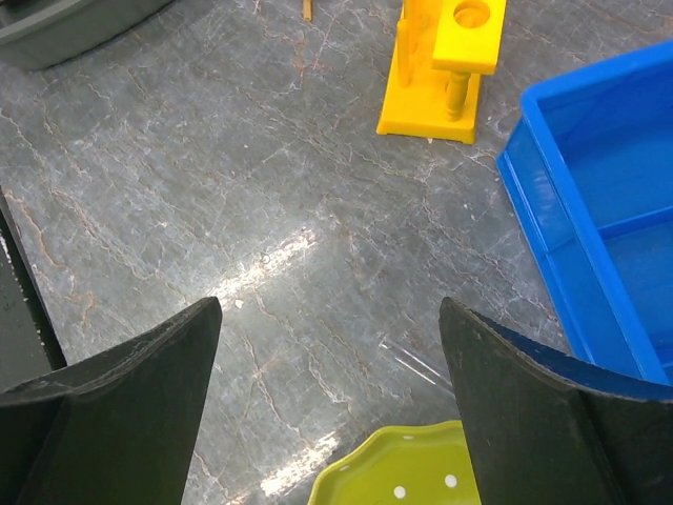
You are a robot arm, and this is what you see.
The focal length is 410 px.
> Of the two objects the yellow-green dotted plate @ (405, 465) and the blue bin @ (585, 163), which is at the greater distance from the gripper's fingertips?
The blue bin.
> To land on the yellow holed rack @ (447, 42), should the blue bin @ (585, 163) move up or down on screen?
Up.
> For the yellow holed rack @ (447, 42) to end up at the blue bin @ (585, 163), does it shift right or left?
Right.
